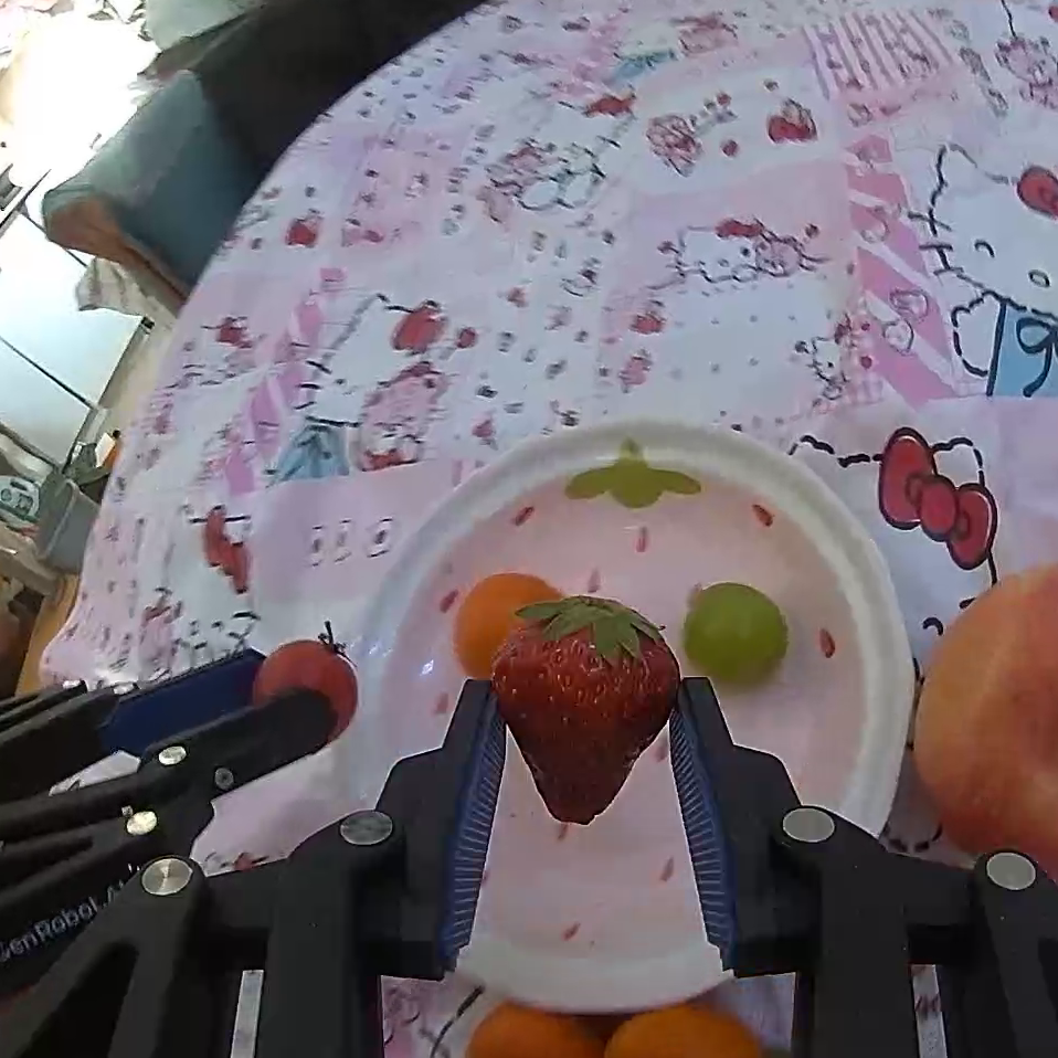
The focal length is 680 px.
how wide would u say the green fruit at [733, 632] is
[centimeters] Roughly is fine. Roughly 3 centimeters
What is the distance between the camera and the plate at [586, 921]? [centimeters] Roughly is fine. Roughly 19 centimeters
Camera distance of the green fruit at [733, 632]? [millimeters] Roughly 196 millimeters
